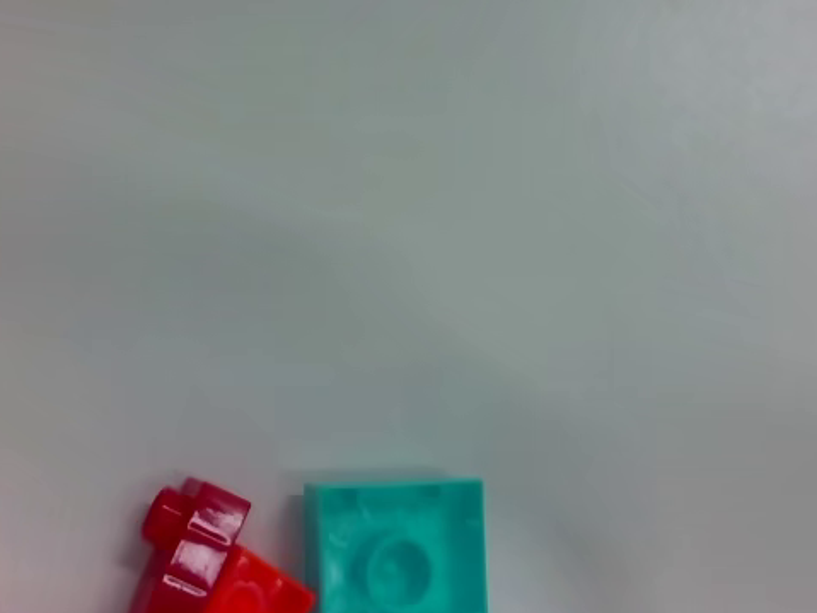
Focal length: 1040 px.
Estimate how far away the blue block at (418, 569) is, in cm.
18.7
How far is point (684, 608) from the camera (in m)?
0.21
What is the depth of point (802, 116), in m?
0.24
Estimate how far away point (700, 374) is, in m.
0.22
